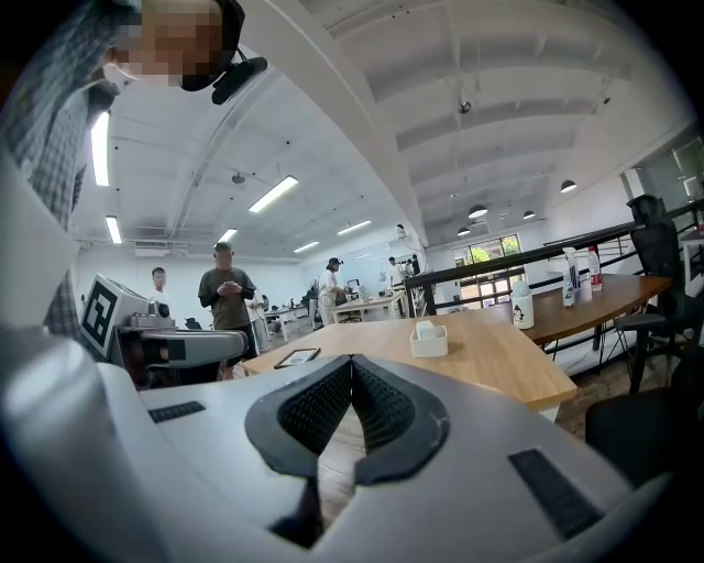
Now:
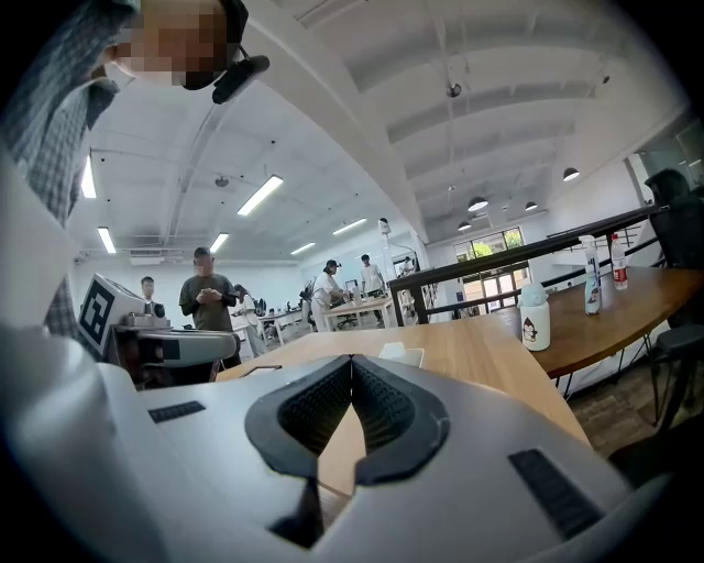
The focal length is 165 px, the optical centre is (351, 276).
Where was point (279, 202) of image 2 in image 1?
[287, 201]
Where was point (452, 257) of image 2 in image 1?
[450, 261]
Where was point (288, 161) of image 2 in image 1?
[301, 162]
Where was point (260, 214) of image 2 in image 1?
[268, 212]
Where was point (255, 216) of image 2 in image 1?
[265, 213]
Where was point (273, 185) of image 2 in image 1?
[288, 184]
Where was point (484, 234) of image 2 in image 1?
[482, 240]
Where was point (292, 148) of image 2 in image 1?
[305, 150]
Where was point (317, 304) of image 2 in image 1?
[324, 301]
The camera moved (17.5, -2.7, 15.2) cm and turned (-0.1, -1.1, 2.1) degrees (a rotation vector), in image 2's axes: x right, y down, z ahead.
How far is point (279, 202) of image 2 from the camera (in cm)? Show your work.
Match in image 1: (287, 201)
Lens distortion: too large to triangulate
Depth ~ 401.3 cm
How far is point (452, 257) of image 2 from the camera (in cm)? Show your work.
Match in image 1: (450, 261)
Lens distortion: too large to triangulate
Depth ~ 548.2 cm
